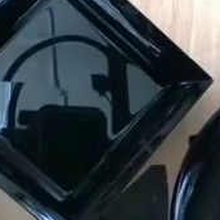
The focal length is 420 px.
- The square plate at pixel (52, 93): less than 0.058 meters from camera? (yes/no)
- no
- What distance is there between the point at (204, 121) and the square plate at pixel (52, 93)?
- 0.051 meters
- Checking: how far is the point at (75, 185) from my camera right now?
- 0.125 meters
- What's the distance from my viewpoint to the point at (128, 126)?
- 0.129 meters
